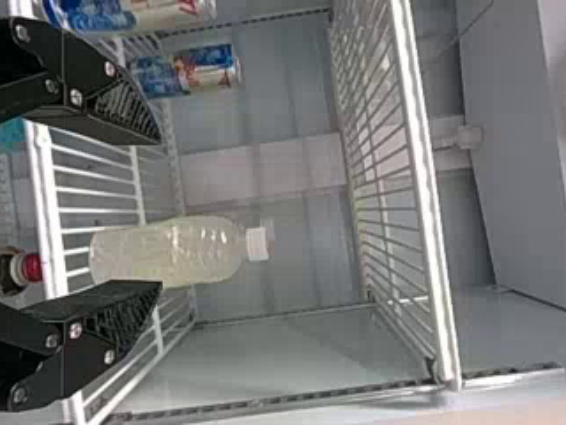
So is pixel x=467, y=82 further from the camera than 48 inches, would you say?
No
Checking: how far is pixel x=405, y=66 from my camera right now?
27.5 centimeters
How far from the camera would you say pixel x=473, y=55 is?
55.4 centimeters
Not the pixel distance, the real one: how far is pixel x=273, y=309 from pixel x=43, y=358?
54.4 centimeters
